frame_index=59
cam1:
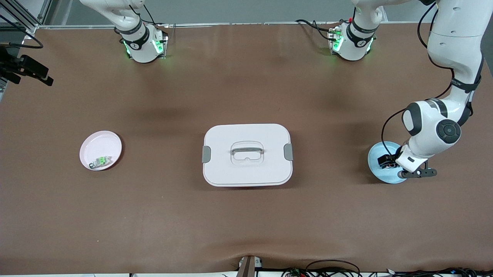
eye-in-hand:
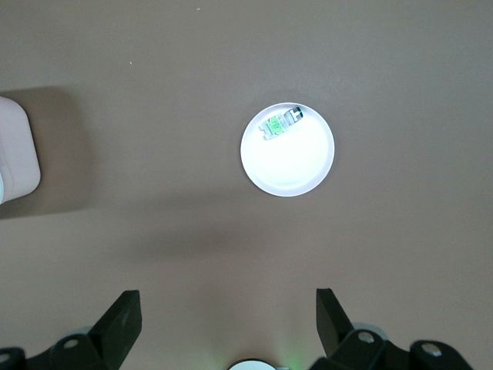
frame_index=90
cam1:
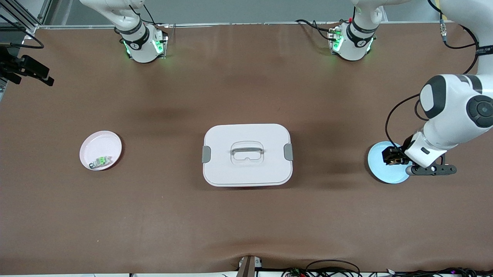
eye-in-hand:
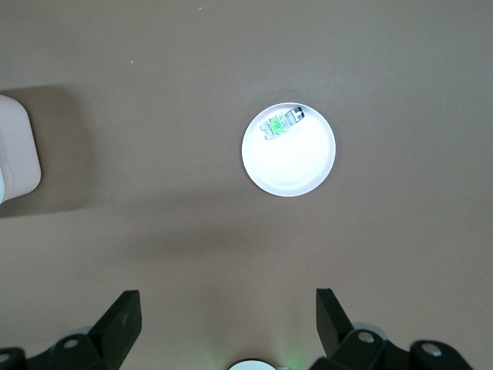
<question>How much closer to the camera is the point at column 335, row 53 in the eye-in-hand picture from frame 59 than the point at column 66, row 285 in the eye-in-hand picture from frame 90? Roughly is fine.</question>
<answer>90 millimetres</answer>
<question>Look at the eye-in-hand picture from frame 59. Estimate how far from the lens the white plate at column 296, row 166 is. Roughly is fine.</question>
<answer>605 millimetres</answer>
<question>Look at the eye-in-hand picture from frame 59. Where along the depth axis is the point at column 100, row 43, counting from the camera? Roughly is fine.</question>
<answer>580 millimetres</answer>
